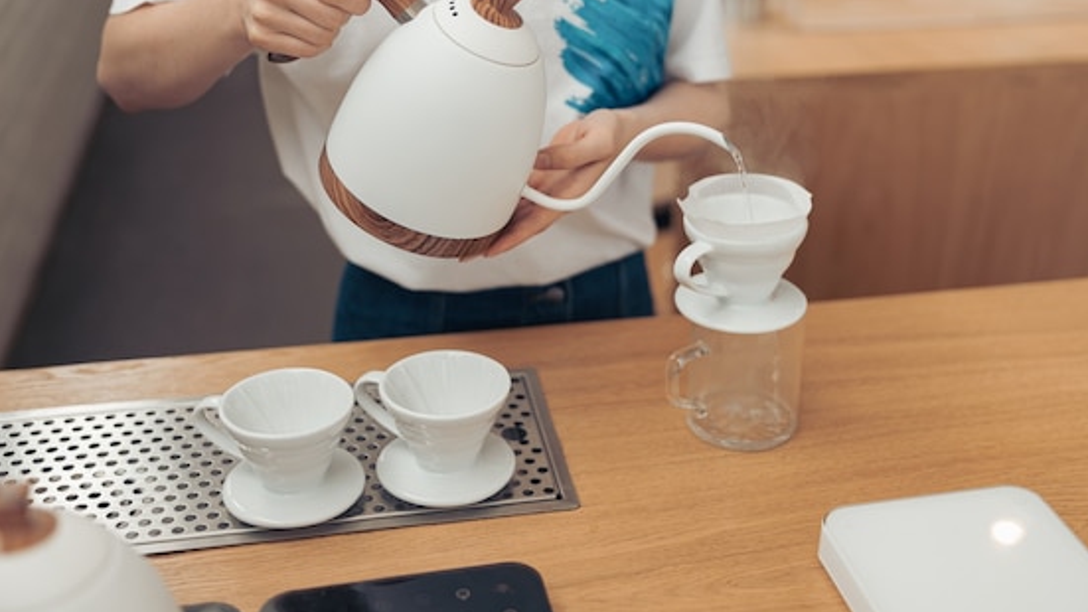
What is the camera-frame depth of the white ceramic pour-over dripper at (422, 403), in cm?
96.1
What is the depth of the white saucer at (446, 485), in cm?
95.5
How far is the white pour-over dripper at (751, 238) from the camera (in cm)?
96.8
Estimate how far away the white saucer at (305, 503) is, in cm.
92.4
